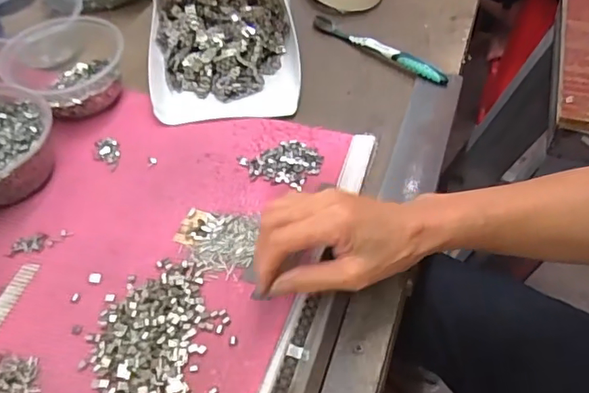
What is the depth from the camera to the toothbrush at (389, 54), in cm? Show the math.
Edge pixels: (314, 18), (448, 81)
Physical span parallel to the image plane ~ 16.9 cm
Apparent span = sqrt((448 - 314)**2 + (81 - 18)**2) = 148 px
Focal length ~ 530 px
Depth = focal length * physical span / apparent span = 530 * 16.9 / 148 = 60.5 cm
